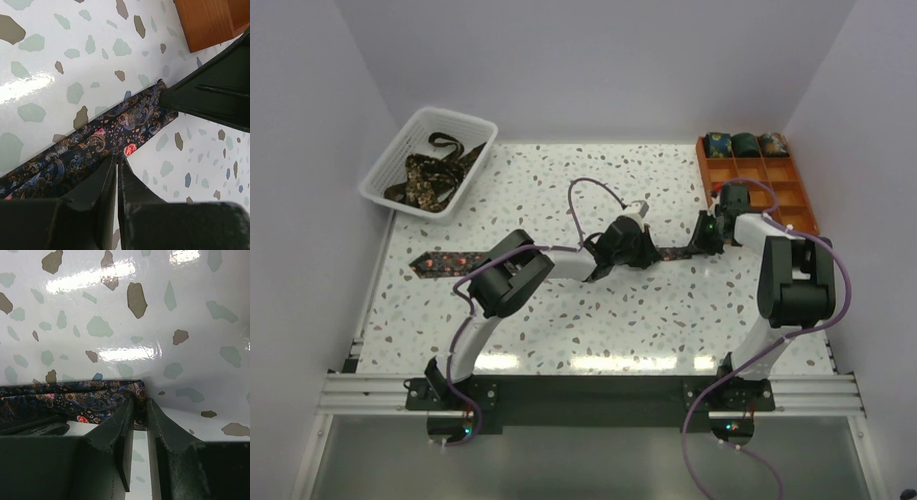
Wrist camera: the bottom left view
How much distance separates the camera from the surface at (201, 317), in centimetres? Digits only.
11.3
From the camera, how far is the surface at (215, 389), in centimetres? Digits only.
12.8
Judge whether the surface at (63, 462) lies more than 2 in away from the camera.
No.
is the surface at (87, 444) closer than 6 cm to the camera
Yes.
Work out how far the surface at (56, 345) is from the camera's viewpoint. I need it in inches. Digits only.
6.5
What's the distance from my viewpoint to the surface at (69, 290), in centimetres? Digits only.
13.9
